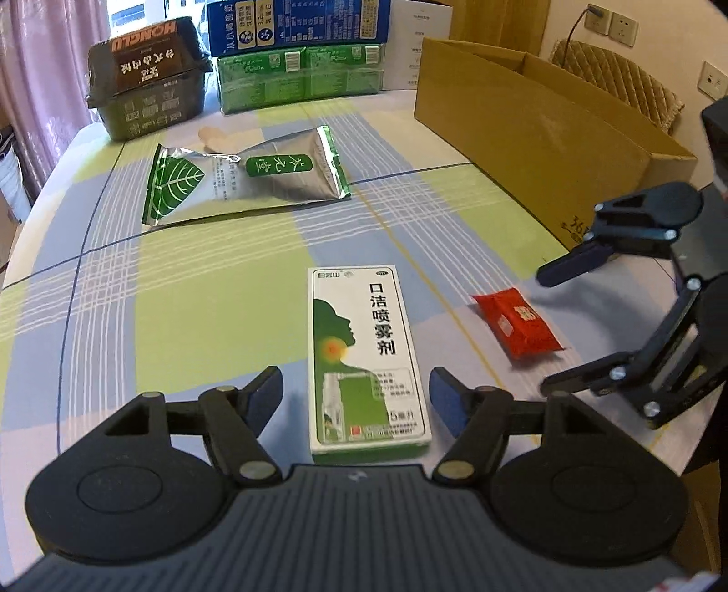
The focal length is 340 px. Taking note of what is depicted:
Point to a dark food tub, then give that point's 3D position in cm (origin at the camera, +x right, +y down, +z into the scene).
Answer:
(146, 78), at (-29.8, -30.0, 34.0)

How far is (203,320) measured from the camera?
219 mm

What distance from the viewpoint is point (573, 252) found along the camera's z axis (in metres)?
0.20

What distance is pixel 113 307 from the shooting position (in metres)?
0.22

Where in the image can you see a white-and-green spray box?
(364,355)

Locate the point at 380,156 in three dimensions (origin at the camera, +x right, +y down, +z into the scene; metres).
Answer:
(0.026, -0.156, 0.375)

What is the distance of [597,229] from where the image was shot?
187 mm

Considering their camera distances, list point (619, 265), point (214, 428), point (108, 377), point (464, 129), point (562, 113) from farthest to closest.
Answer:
point (464, 129), point (619, 265), point (562, 113), point (108, 377), point (214, 428)

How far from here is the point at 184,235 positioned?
27.6 centimetres

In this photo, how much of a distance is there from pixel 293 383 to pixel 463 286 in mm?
145

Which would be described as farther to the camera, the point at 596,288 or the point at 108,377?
the point at 596,288

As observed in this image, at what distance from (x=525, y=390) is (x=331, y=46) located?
52.7 centimetres

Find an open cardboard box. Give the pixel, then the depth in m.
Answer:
(523, 119), 0.278 m

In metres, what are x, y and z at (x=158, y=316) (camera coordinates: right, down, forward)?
(-0.146, 0.019, 0.218)

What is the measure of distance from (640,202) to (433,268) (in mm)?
170

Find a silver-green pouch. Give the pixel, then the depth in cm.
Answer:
(246, 176), 27.7 cm

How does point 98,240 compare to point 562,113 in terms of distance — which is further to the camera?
point 98,240

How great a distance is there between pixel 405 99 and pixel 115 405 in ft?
1.91

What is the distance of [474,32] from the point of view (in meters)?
0.67

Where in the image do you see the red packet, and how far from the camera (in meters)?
(519, 326), 0.199 meters

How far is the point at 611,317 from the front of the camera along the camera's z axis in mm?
235

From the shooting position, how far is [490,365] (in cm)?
20.6
